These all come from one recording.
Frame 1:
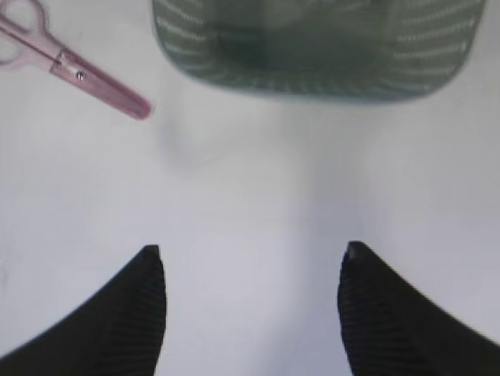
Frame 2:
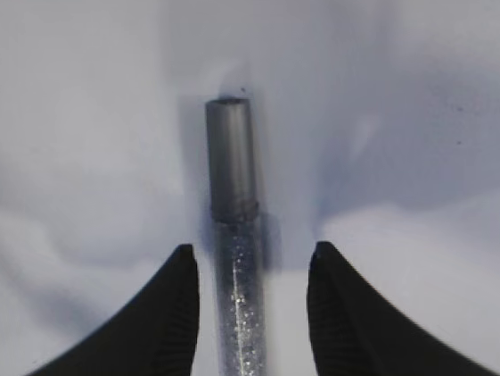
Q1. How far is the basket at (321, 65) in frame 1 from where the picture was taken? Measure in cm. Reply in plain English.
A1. I'd say 27.8 cm.

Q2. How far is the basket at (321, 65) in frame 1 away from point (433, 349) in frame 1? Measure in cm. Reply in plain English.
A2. Around 23.2 cm, point to point.

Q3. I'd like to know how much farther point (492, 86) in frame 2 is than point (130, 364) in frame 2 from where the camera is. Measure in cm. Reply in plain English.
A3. I'd say 4.6 cm.

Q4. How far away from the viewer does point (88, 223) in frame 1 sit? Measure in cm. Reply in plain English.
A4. That's 30.9 cm.

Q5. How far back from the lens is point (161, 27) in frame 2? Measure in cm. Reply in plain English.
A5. It's 11.6 cm away.

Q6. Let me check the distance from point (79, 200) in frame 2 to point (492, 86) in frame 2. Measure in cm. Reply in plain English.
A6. About 12.2 cm apart.

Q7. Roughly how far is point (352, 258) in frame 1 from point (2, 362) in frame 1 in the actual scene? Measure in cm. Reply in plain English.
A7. About 7.4 cm, straight-line.

